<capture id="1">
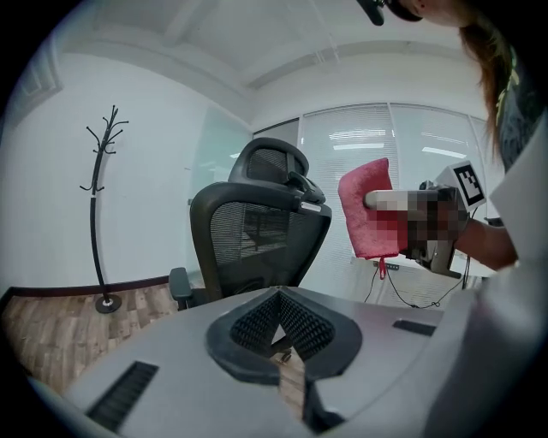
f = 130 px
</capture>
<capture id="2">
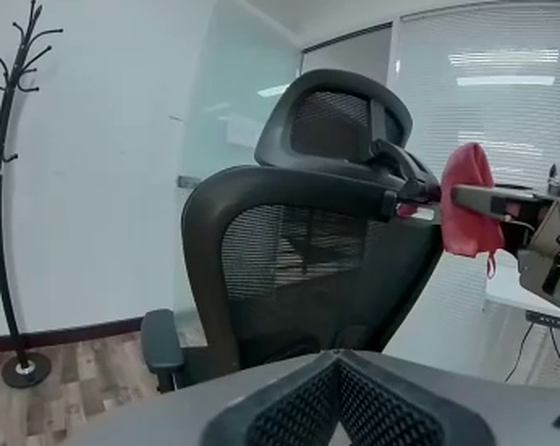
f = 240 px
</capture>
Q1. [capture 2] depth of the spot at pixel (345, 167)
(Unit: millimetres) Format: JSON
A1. {"estimate_mm": 321}

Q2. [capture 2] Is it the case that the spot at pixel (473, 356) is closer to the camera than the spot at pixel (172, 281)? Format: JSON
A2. {"estimate": true}

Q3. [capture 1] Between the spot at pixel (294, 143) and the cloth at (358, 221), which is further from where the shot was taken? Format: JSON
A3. {"estimate": "spot at pixel (294, 143)"}

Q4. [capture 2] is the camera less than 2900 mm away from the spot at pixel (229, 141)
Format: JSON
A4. {"estimate": true}

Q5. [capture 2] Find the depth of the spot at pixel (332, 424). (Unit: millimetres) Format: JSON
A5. {"estimate_mm": 87}

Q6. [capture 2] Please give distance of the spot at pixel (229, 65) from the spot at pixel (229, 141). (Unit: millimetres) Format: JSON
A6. {"estimate_mm": 566}

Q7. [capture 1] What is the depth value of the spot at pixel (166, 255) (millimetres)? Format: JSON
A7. {"estimate_mm": 1211}

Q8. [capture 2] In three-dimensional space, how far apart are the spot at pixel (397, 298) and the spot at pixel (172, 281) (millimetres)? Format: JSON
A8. {"estimate_mm": 1538}

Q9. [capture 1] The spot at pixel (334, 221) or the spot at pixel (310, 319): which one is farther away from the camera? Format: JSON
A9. {"estimate": "spot at pixel (334, 221)"}

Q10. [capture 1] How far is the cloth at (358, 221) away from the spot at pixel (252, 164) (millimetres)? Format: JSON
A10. {"estimate_mm": 323}

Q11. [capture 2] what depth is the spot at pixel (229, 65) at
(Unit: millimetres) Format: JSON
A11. {"estimate_mm": 1634}

